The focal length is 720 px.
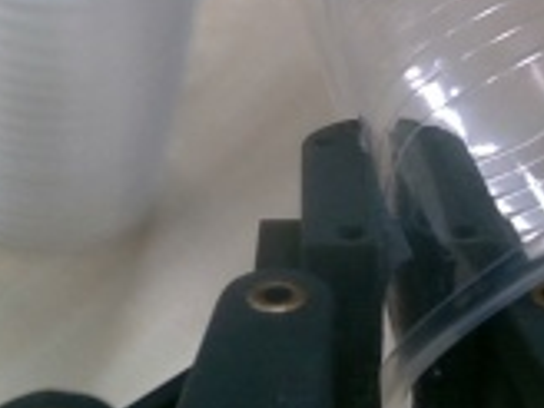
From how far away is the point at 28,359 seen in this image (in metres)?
0.19

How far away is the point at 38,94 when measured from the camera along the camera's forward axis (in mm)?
165

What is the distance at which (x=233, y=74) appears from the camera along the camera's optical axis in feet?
0.91

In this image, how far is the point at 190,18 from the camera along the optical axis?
0.594ft

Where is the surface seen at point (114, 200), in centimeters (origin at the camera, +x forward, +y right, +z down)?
(20.6, -4.4, -0.1)

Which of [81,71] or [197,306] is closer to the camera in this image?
[81,71]

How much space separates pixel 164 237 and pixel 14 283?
1.76 inches

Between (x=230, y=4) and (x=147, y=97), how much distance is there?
136 mm

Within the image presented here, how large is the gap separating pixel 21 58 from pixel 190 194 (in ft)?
0.30

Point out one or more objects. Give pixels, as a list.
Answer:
- cup [535,18]

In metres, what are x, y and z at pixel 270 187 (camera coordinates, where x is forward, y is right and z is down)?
(0.248, 0.000, -0.006)

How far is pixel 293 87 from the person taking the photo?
0.28 meters

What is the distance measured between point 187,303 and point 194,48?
11.3cm

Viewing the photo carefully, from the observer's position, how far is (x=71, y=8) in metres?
0.15

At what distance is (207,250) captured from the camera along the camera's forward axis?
228 millimetres

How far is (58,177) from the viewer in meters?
0.19

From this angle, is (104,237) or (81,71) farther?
(104,237)
